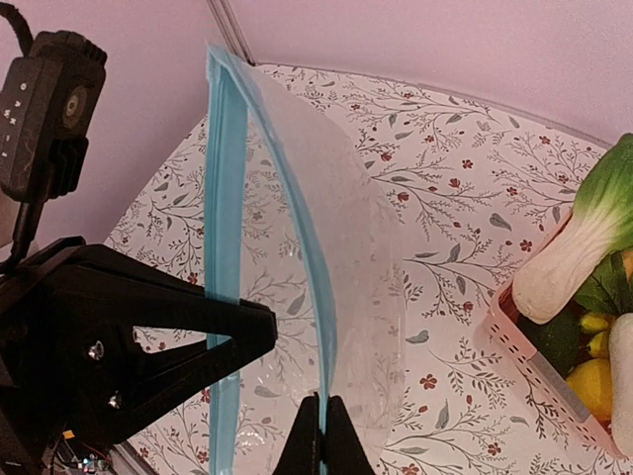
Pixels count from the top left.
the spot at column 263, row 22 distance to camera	59.8 cm
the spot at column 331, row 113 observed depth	54.2 cm
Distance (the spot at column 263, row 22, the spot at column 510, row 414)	77.0 cm
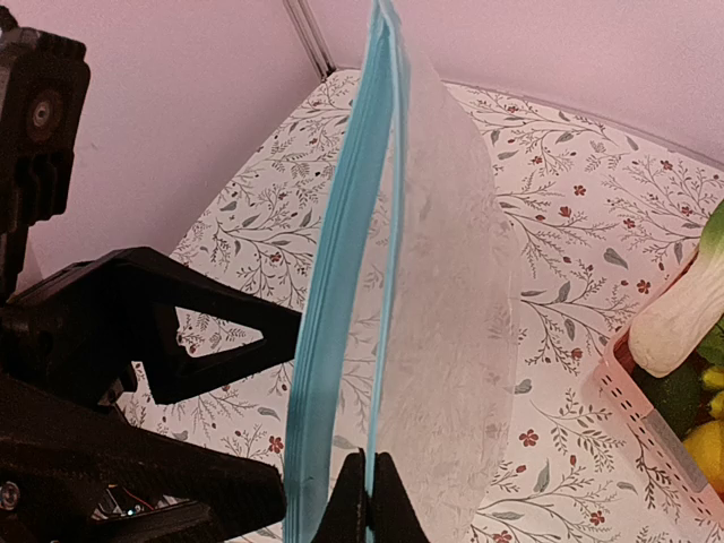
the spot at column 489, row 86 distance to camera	55.2 cm
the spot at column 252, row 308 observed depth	13.2 cm
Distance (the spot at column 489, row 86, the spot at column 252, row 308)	57.4 cm
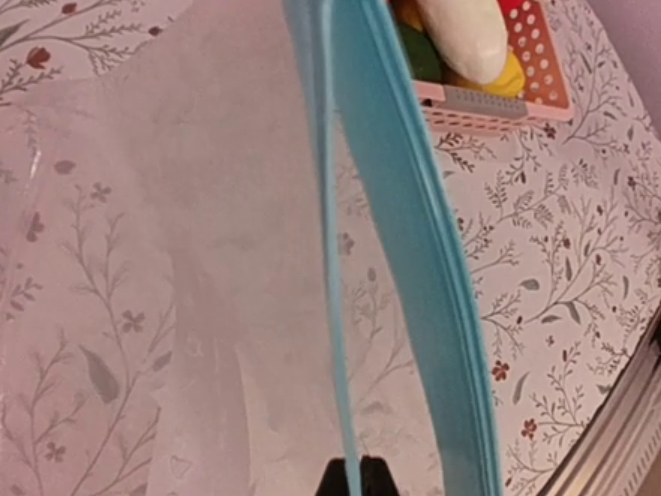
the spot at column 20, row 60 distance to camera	25.9 cm
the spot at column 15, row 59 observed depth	25.8 cm
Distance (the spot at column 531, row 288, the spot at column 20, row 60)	42.5 cm
